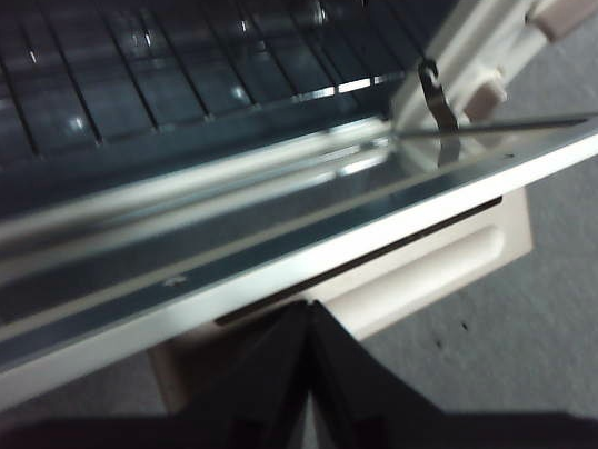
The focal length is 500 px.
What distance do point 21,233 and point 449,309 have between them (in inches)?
9.69

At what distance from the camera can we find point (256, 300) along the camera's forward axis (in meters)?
0.127

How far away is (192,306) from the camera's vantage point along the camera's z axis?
115 millimetres

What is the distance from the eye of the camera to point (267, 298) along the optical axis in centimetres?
13.5

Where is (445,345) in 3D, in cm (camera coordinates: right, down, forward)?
(9.1, 7.5, 31.4)

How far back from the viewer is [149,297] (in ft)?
0.386

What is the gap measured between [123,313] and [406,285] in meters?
0.082

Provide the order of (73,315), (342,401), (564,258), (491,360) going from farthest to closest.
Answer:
(564,258) → (491,360) → (73,315) → (342,401)

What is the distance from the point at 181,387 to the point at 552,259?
32.0 centimetres

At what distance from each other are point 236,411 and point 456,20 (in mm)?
209

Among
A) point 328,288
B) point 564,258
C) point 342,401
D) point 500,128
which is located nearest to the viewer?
point 342,401

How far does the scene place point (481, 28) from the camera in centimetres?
22.7

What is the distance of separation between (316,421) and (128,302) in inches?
2.02

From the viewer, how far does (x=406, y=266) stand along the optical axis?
0.505 ft

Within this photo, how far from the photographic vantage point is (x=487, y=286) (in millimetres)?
343

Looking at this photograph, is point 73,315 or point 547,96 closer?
point 73,315

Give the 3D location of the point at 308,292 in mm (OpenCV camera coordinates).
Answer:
(3, 19, 140)

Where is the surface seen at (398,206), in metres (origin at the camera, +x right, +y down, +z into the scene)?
(0.027, -0.005, 0.135)

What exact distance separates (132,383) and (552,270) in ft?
0.953

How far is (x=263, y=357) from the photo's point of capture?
9.9 cm

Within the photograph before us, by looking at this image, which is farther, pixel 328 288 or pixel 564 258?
pixel 564 258

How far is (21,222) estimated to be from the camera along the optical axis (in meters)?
0.215

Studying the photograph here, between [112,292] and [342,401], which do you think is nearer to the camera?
[342,401]
